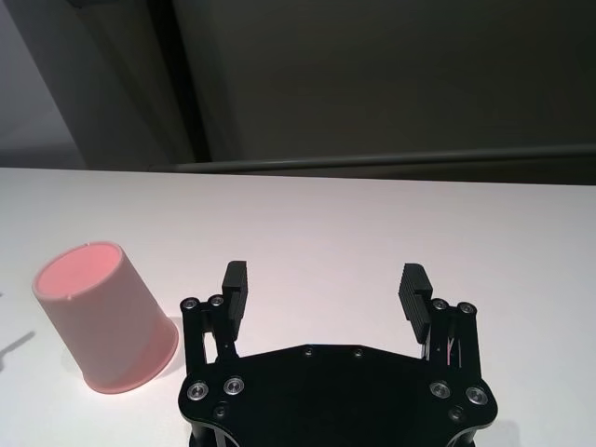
<question>Determine the length of the cup.</question>
<answer>Roughly 99 mm.</answer>
<question>what is distance of the cup to the camera</question>
<answer>About 209 mm from the camera.</answer>
